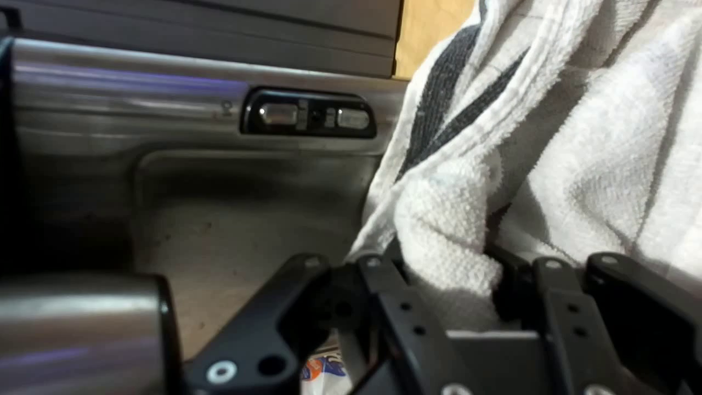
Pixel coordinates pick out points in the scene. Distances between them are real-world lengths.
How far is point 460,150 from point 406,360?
85 millimetres

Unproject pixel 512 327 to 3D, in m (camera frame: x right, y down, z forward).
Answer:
(0.050, 0.041, 0.128)

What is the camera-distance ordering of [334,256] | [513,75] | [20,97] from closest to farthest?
1. [20,97]
2. [513,75]
3. [334,256]

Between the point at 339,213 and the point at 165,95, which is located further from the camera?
the point at 339,213

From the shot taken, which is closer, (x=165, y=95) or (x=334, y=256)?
(x=165, y=95)

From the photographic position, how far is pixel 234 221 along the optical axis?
0.160 m

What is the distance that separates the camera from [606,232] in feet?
0.506

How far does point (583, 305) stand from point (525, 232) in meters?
0.080

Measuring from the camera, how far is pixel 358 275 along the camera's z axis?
0.416 ft

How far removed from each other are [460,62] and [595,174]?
0.066 metres

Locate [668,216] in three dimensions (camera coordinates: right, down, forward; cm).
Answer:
(12.0, 0.7, 15.4)

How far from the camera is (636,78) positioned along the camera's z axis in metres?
0.147

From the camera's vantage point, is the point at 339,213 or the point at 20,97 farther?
the point at 339,213

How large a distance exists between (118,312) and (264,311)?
0.035 metres

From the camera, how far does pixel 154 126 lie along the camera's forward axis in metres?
0.135

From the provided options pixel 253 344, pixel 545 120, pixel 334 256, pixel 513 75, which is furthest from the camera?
pixel 334 256

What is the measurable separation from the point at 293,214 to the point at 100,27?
0.672 ft

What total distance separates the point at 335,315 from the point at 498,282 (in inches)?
2.11

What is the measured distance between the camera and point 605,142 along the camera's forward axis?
0.492ft

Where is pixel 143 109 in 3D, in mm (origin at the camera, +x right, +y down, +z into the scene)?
(-69, -30, 132)

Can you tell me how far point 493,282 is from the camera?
0.128 m

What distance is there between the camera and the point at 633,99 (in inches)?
5.78

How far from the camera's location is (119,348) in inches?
3.61
